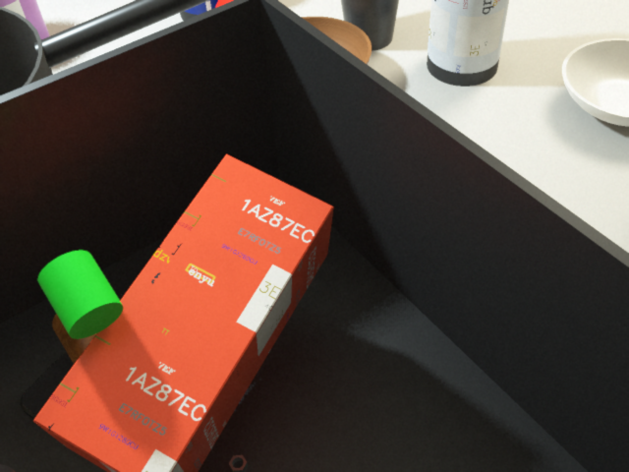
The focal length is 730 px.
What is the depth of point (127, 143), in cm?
49.8
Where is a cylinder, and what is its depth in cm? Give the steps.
Location: (80, 294)
Edge pixels: (58, 256), (101, 330)
Size in the image = √((101 − 58)² + (330 − 256)²) = 86 px
Physical size ≈ 4.4 cm
Distance from the camera = focal length × physical size ÷ size in the image = 730 × 4.4 ÷ 86 = 37.3 cm
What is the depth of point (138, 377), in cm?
36.9
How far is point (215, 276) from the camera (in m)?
0.40
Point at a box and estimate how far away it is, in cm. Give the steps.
Location: (193, 326)
Edge pixels: (100, 466), (300, 191)
Size in the image = √((300 − 100)² + (466 − 191)²) = 340 px
Physical size ≈ 18.1 cm
Distance from the camera = focal length × physical size ÷ size in the image = 730 × 18.1 ÷ 340 = 38.9 cm
